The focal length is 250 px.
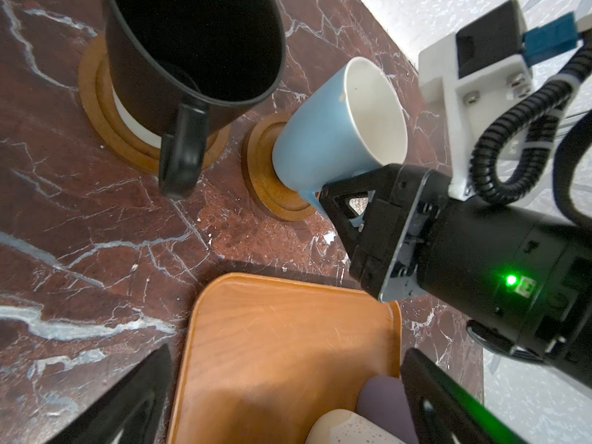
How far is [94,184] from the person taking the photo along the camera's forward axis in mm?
168

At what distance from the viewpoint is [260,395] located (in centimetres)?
23.1

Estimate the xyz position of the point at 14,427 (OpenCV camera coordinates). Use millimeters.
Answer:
(-161, 110, 136)

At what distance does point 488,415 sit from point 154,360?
98 mm

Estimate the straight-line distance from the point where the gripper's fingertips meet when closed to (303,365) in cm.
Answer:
19.6

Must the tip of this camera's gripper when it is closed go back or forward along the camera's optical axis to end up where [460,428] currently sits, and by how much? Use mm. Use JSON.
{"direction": "back", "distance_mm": 28}

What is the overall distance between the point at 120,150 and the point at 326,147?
0.482ft

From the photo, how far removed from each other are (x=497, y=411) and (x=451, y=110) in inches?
31.83

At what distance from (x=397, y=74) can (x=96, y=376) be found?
0.556 meters

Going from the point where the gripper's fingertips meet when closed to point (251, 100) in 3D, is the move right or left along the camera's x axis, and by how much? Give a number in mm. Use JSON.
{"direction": "left", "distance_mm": 18}

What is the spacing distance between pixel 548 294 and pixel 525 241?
0.020 meters

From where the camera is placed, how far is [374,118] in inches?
9.14

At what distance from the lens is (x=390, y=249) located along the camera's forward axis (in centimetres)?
12.6

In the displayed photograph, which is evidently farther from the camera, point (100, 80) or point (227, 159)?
point (227, 159)

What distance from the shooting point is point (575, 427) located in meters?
0.541

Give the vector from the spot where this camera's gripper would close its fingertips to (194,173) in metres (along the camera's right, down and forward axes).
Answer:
(-0.047, -0.073, 0.030)

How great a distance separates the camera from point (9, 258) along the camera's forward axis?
0.140 meters

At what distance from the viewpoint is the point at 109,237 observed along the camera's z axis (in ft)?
0.561

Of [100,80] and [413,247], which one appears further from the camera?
[100,80]

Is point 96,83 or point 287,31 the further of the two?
point 287,31

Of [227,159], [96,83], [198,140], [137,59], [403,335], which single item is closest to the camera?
[137,59]

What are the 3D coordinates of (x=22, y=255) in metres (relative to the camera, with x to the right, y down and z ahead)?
(-0.165, 0.019, 0.143)

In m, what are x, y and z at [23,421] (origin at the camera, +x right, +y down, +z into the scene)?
(-0.158, 0.108, 0.138)

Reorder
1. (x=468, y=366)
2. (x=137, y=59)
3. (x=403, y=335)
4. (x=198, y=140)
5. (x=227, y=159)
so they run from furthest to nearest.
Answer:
(x=468, y=366), (x=403, y=335), (x=227, y=159), (x=198, y=140), (x=137, y=59)

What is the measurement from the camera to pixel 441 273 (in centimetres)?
12.9

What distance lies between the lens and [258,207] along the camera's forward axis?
0.251m

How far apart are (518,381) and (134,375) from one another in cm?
85.2
